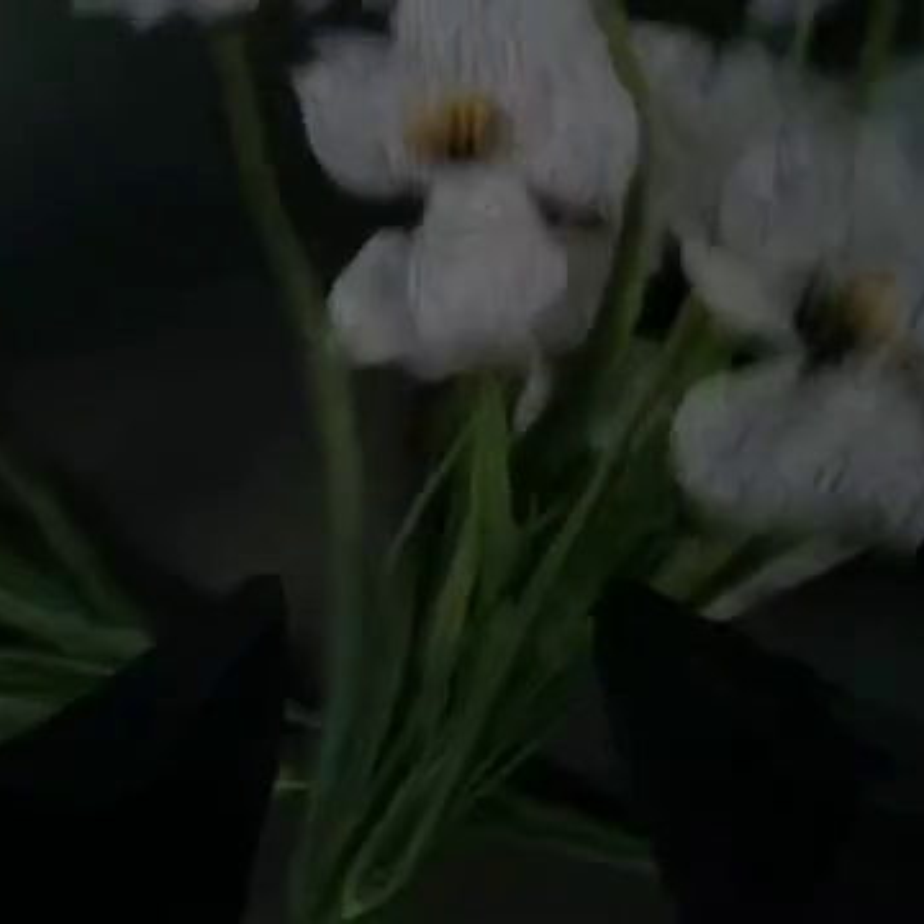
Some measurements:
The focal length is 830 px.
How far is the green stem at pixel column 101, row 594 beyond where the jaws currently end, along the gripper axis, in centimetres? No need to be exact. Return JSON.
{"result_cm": 7}
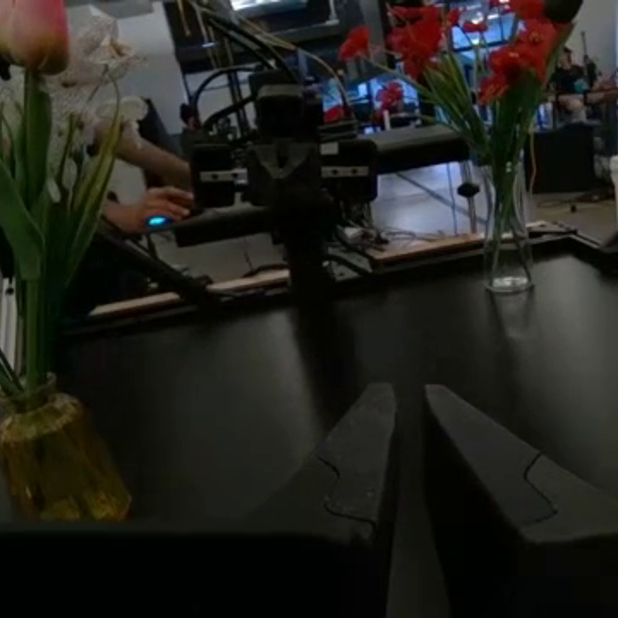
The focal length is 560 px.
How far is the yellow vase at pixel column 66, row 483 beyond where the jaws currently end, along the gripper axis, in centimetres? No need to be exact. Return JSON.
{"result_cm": 19}
